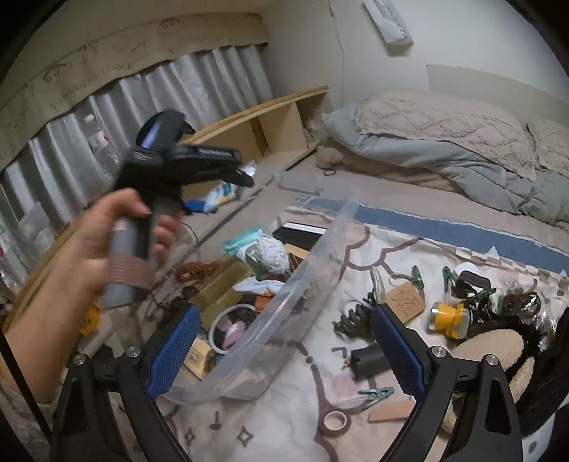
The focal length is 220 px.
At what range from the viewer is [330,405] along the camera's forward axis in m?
0.253

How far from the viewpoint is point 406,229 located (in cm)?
46.8

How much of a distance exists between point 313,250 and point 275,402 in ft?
0.808

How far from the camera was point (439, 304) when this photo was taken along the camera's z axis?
28.0 cm

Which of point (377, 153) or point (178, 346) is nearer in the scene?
point (178, 346)

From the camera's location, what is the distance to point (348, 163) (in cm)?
76.4

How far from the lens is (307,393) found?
27.6cm

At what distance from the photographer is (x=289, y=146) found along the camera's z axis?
1.028 meters

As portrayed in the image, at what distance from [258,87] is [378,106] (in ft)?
2.406

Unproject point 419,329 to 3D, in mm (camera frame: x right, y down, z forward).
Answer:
(226, 146, 302)

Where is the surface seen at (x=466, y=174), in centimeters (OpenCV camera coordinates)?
(54.7, -21.0, 47.2)

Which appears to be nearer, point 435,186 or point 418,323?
point 418,323

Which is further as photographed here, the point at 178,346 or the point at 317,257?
the point at 317,257

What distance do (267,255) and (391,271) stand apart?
25.0 cm

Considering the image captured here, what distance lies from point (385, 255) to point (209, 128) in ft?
1.999

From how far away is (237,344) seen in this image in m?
0.172

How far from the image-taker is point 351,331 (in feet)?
1.039
